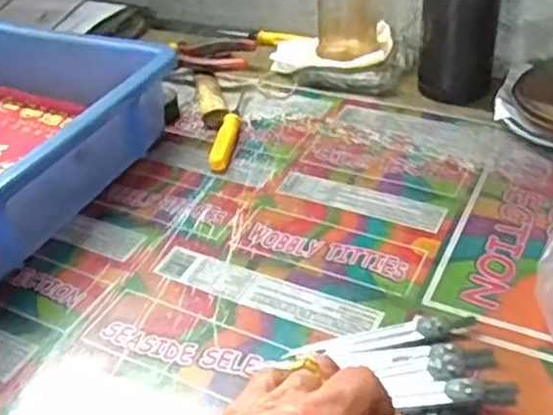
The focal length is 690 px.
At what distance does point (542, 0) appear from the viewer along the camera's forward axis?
611 millimetres

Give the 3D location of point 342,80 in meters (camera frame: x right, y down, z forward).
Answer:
(0.061, -0.118, 0.641)

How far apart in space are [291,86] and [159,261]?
257mm

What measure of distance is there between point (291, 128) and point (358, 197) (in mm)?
115

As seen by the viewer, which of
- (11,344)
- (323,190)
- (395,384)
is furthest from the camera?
(323,190)

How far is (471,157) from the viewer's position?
54.8 cm

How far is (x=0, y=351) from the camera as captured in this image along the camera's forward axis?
1.340ft

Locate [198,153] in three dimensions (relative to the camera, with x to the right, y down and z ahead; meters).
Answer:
(-0.066, -0.046, 0.582)

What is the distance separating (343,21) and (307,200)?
22.3 centimetres

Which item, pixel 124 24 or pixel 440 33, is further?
pixel 124 24

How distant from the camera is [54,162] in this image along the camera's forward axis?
0.458 meters

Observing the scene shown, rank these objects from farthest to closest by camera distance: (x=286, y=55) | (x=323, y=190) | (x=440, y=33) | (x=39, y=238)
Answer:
(x=286, y=55)
(x=440, y=33)
(x=323, y=190)
(x=39, y=238)

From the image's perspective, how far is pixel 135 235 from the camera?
49.5cm

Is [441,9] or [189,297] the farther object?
[441,9]

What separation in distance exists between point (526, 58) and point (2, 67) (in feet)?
1.701

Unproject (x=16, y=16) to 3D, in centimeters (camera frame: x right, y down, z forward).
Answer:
(-28.9, -21.2, 75.0)

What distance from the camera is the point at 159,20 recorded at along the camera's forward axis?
782 mm

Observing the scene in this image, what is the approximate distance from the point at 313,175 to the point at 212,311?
163mm

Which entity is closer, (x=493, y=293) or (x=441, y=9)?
(x=493, y=293)

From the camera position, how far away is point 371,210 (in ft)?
1.663

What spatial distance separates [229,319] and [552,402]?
0.615 feet

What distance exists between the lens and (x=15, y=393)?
15.32 inches

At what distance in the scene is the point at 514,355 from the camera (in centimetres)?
39.0
